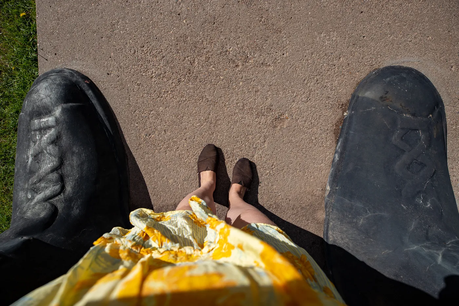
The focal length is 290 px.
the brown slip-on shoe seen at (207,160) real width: 3.5 in
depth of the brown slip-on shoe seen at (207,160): 48.5 in
